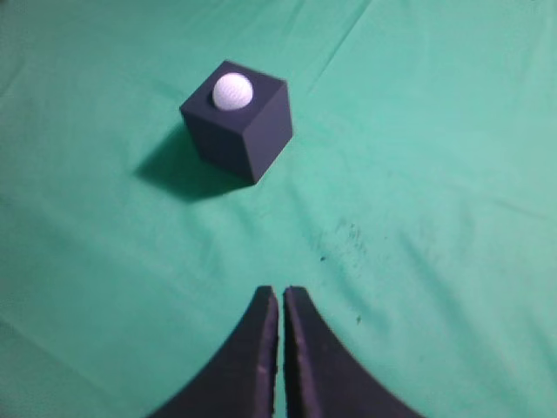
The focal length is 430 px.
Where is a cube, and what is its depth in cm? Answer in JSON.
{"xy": [240, 117], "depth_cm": 41.6}
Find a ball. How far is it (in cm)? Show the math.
Pixel: (233, 92)
Edges: (212, 92), (252, 92)
Size in pixels = 252 - 212 = 40 px
Actual size ≈ 3.9 cm
Depth = focal length · actual size / size in pixels = 430 · 3.9 / 40 = 41.9 cm
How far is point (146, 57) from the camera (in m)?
0.635
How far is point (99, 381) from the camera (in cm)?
37.7
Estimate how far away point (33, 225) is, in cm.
48.4
